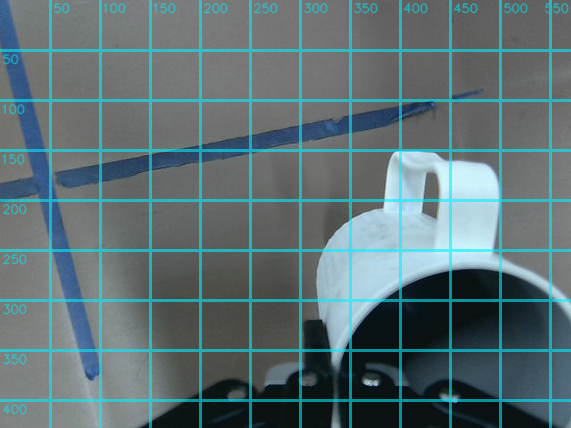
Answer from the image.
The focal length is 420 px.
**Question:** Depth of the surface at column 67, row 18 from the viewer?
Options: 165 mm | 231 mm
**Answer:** 231 mm

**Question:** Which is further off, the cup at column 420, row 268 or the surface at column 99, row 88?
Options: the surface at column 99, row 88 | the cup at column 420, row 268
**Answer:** the surface at column 99, row 88

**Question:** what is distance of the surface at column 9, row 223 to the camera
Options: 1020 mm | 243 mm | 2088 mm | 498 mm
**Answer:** 243 mm

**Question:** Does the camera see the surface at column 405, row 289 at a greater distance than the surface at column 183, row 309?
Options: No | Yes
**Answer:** No

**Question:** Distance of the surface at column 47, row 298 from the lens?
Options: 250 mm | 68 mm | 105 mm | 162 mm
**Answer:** 250 mm

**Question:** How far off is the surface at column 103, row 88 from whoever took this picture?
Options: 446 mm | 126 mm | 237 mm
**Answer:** 237 mm

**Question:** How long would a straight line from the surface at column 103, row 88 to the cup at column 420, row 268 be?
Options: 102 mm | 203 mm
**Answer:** 203 mm

